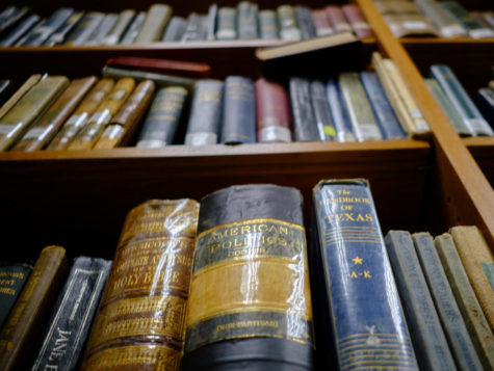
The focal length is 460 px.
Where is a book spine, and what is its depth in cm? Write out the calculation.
Pixel: (269, 282)
Endpoints: (249, 367), (255, 184)
Size in the image = √((255 − 249)² + (367 − 184)²) = 183 px
Real size ≈ 20.7 cm
Distance = focal length × real size ÷ size in the image = 460 × 20.7 ÷ 183 = 52.0 cm
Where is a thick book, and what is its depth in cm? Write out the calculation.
Pixel: (357, 281)
Endpoints: (334, 181), (375, 368)
Size in the image = √((375 − 334)² + (368 − 181)²) = 191 px
Real size ≈ 21.5 cm
Distance = focal length × real size ÷ size in the image = 460 × 21.5 ÷ 191 = 51.8 cm
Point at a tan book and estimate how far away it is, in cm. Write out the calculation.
Pixel: (55, 115)
Endpoints: (23, 150), (92, 76)
Size in the image = √((92 − 23)² + (150 − 76)²) = 101 px
Real size ≈ 17.9 cm
Distance = focal length × real size ÷ size in the image = 460 × 17.9 ÷ 101 = 81.5 cm
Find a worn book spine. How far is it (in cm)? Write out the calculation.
Pixel: (445, 305)
Endpoints: (418, 233), (472, 370)
Size in the image = √((472 − 418)² + (370 − 233)²) = 147 px
Real size ≈ 17.0 cm
Distance = focal length × real size ÷ size in the image = 460 × 17.0 ÷ 147 = 53.2 cm
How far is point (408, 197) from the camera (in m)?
0.792
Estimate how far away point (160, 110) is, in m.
0.855
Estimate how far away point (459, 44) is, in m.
0.963
